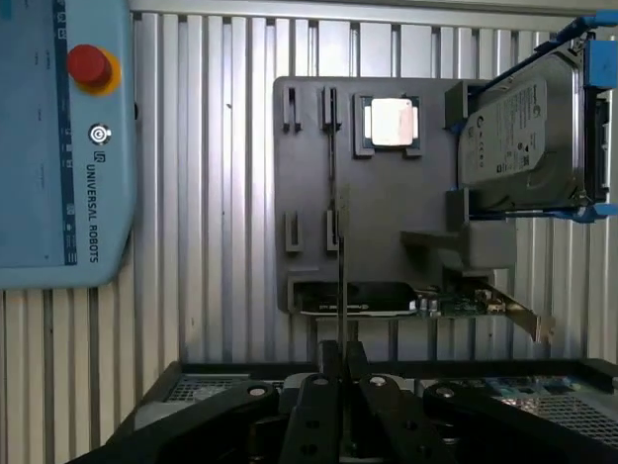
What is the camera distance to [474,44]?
0.383 metres

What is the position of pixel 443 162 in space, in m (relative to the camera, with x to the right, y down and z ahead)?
(0.127, -0.065, 0.367)

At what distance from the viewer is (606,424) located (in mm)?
280

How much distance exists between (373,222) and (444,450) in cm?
29.5

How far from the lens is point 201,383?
33.6 centimetres

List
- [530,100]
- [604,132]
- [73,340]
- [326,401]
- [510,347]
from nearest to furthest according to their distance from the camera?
[326,401]
[604,132]
[530,100]
[73,340]
[510,347]

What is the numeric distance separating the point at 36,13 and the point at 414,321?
420 mm

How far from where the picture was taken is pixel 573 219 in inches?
8.93

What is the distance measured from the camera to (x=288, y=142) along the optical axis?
1.169 ft

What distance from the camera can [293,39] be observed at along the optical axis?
36.7cm

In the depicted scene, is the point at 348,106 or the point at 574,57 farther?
the point at 348,106

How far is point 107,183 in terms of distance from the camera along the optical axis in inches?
12.34

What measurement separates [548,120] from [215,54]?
0.282 m

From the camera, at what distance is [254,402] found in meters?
0.095

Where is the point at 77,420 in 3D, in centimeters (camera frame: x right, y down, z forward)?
(-21.4, 17.5, 35.5)

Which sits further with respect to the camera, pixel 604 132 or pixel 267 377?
pixel 267 377

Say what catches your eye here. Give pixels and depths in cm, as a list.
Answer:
- gray parts fixture (392, 240): 36.3 cm
- ram (332, 156): 35.7 cm
- processor chip (392, 122): 34.9 cm

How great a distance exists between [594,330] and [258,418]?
1.419 feet
